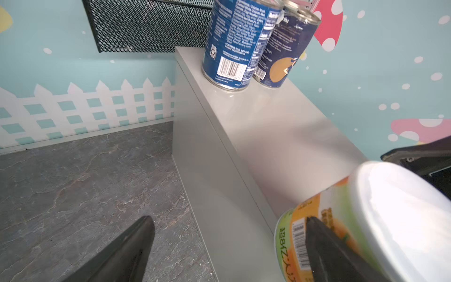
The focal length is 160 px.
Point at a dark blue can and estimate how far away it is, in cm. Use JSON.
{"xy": [243, 21], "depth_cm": 17.9}
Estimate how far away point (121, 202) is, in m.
0.418
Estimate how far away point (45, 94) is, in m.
0.398
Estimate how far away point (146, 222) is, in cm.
8.9
